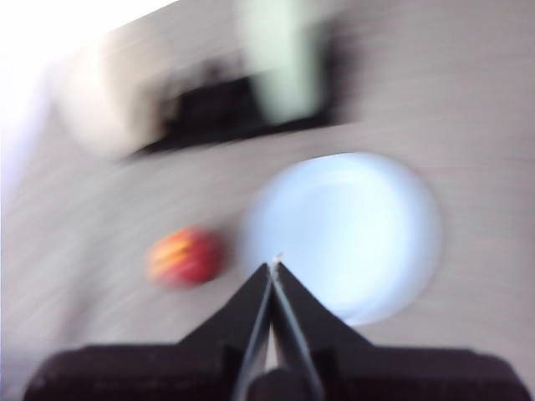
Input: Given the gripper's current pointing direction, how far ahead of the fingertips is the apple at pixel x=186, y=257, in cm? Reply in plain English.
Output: About 27.9 centimetres along the axis.
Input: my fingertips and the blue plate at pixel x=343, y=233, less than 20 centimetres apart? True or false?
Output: false
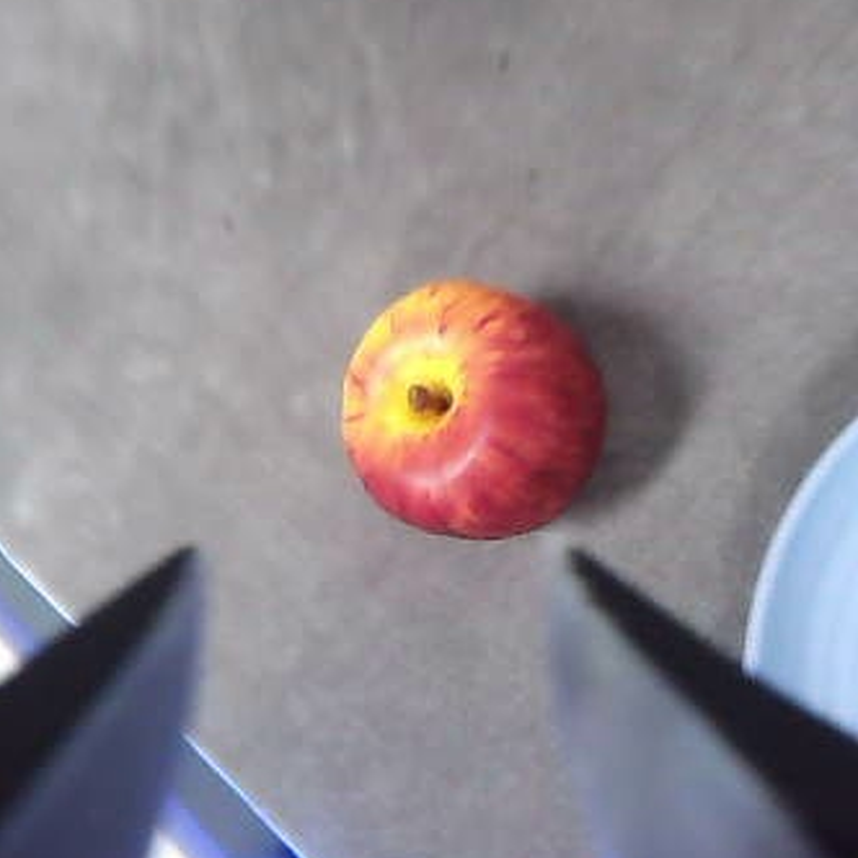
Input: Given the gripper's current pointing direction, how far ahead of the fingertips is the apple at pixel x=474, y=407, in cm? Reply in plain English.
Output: About 16.7 centimetres along the axis.
